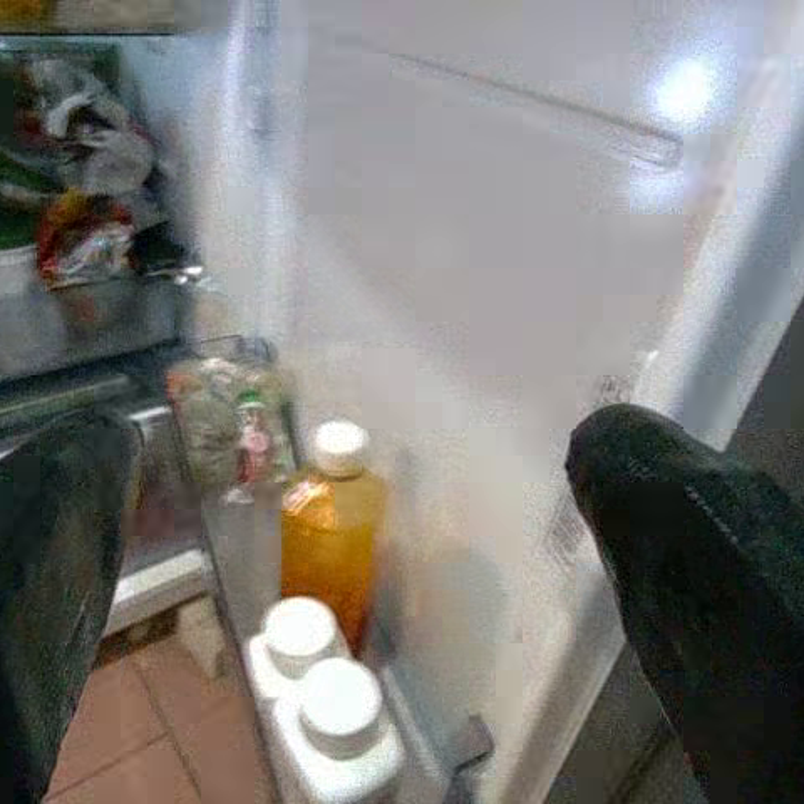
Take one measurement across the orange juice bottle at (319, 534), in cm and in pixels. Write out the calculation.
Real span ≈ 5.8 cm
Edges: (282, 532), (380, 538)
Apparent span = sqrt((380 - 282)^2 + (538 - 532)^2) = 98 px
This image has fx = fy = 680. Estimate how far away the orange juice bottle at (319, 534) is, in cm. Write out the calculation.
Depth = focal length * real span / apparent span = 680 * 5.8 / 98 = 40.2 cm
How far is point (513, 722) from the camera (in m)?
0.300
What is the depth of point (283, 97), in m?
0.527
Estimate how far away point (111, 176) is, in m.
0.761
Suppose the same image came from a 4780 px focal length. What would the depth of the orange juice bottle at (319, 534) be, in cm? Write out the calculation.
Depth = focal length * real span / apparent span = 4780 * 5.8 / 98 = 282.9 cm
